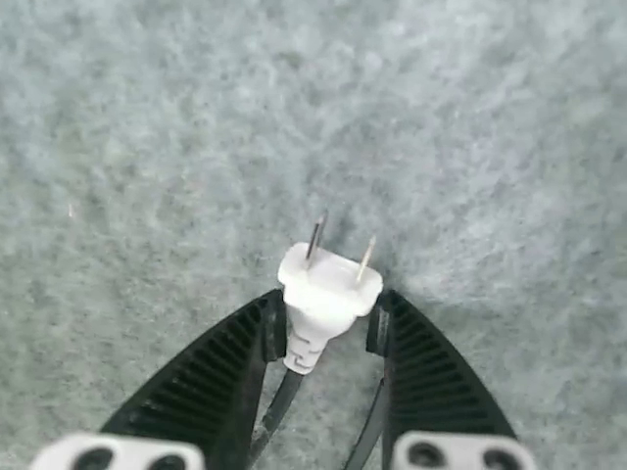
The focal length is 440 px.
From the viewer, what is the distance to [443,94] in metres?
0.093

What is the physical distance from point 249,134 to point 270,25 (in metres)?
0.023

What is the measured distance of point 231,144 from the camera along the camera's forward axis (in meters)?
0.103

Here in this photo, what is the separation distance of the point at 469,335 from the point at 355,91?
0.071 m

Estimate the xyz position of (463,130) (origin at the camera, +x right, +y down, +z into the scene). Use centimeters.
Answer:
(3.1, -2.3, 9.6)

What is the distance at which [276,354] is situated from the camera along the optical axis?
115 millimetres

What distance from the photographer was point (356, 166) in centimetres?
10.2

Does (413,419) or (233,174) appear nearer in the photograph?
(413,419)

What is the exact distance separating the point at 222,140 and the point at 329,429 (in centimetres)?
9.6

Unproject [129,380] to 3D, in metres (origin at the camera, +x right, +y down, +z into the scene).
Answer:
(-0.062, 0.046, 0.142)

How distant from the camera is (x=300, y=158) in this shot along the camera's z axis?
10.3cm

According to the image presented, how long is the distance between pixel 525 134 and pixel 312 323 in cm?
6.6

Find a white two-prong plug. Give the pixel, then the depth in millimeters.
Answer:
(322, 278), 110 millimeters

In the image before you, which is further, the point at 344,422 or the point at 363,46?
the point at 344,422

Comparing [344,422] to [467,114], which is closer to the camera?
[467,114]

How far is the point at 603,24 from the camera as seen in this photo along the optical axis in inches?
3.33

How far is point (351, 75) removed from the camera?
0.093 meters

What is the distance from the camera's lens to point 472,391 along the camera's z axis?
0.088 m
